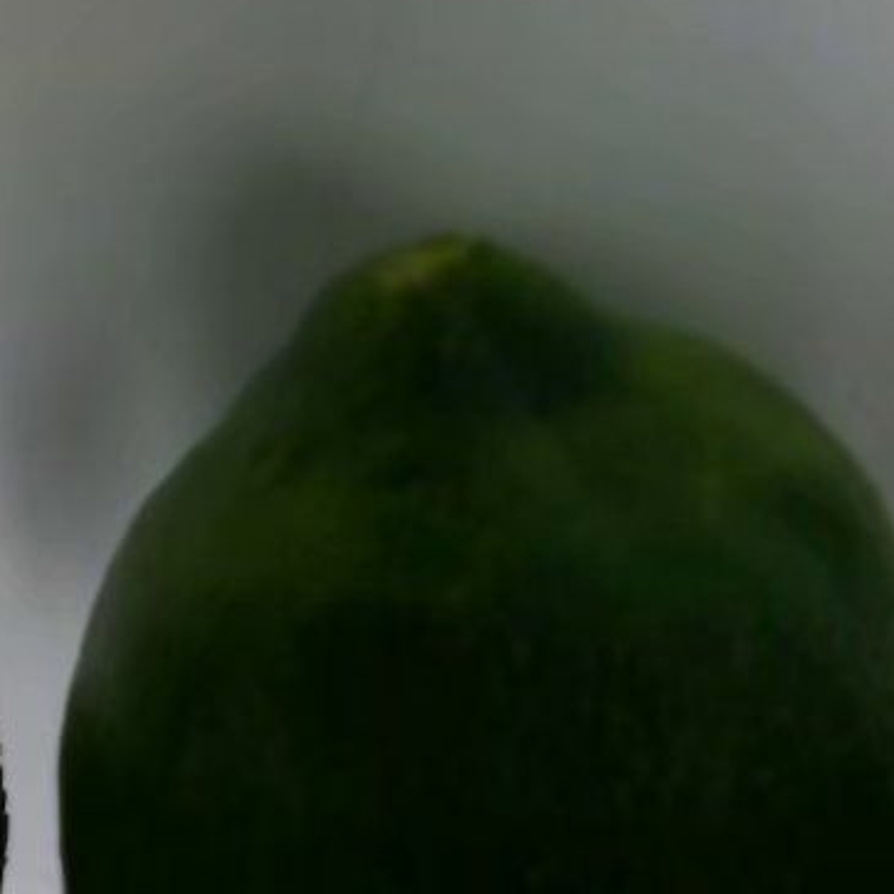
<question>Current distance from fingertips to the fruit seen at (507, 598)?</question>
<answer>roughly 0.034 metres</answer>
